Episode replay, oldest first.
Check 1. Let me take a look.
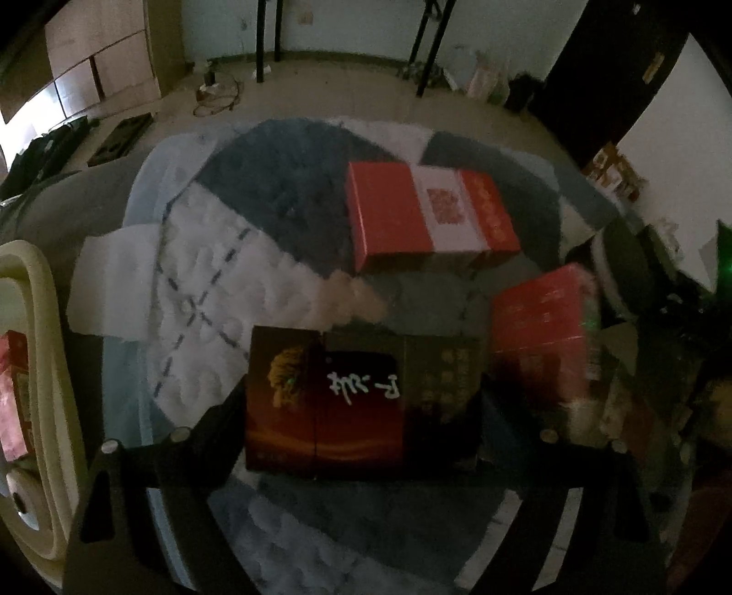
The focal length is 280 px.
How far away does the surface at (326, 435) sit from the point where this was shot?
It's about 8.3 centimetres away.

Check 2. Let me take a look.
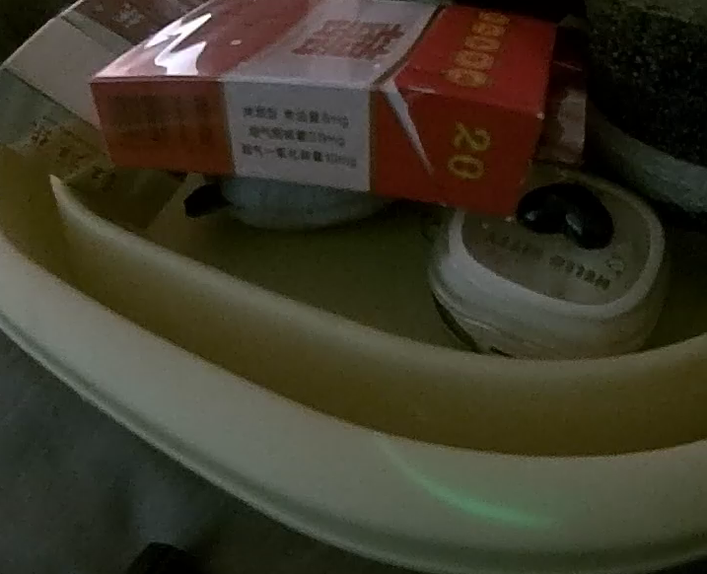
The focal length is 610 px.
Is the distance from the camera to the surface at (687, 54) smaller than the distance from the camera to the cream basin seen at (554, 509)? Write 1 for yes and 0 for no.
0

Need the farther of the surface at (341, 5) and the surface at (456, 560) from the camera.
The surface at (341, 5) is more distant.

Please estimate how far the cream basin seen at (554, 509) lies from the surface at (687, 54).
Just about 7.9 centimetres.

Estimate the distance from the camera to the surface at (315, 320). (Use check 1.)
The camera is 13.0 centimetres from the surface at (315, 320).

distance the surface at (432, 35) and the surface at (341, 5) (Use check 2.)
They're about 2.9 centimetres apart.

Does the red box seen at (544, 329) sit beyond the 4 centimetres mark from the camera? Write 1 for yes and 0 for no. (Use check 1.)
1

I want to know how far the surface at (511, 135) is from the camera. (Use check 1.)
Around 124.4 centimetres.

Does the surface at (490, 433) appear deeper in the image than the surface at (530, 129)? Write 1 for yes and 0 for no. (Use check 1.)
0

